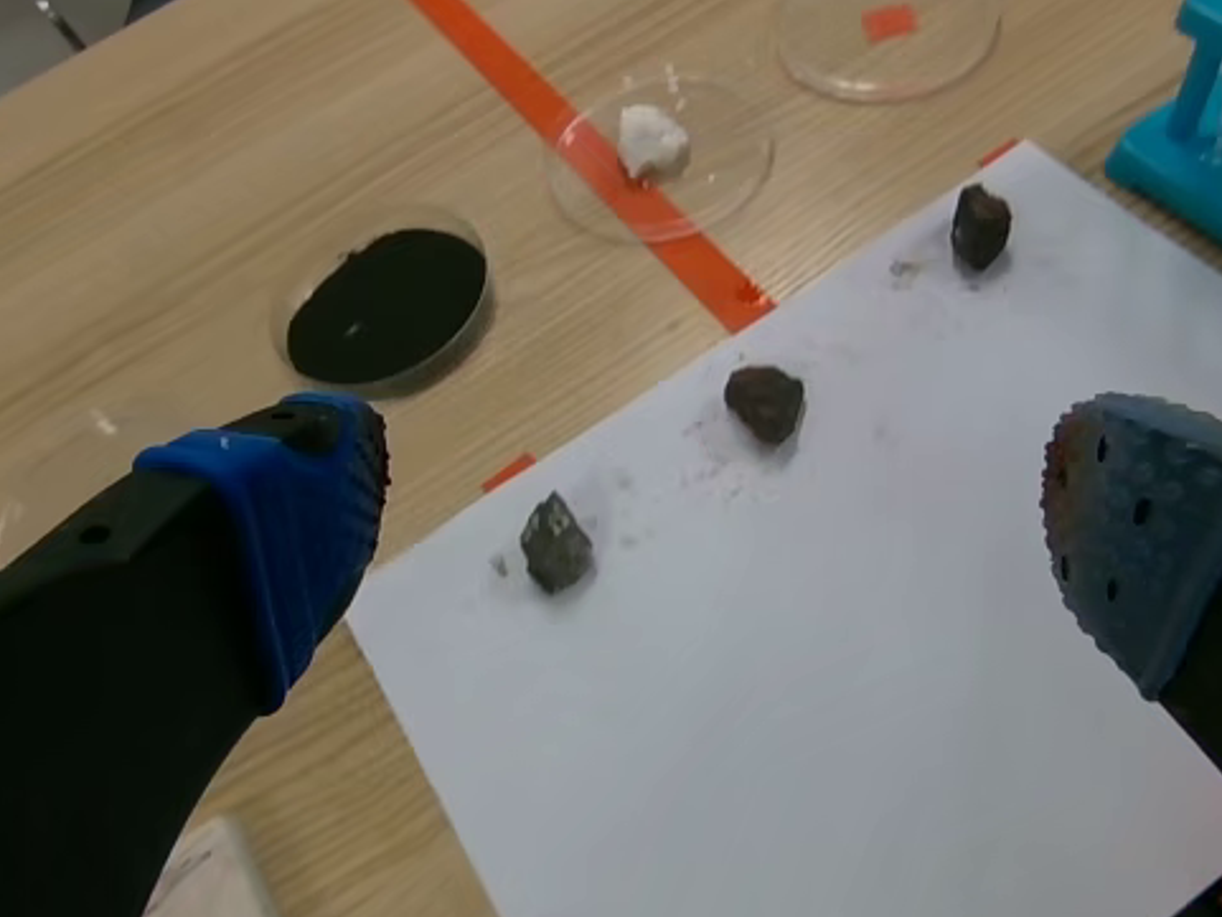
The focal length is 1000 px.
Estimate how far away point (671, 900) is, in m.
0.26
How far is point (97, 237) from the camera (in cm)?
45.3
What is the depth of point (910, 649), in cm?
28.5
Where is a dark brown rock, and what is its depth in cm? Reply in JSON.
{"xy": [760, 394], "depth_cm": 31.9}
